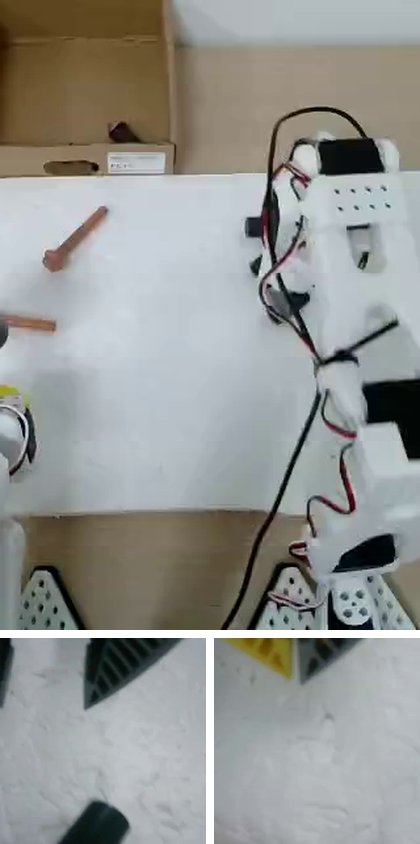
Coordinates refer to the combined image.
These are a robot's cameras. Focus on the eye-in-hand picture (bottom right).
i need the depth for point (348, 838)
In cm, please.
roughly 14.7cm
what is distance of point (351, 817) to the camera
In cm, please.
roughly 14.9cm
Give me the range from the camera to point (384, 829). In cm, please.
roughly 14.9cm
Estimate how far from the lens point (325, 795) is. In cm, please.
roughly 15.0cm
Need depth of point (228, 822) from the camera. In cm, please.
roughly 14.4cm
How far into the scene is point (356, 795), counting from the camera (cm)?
roughly 15.2cm
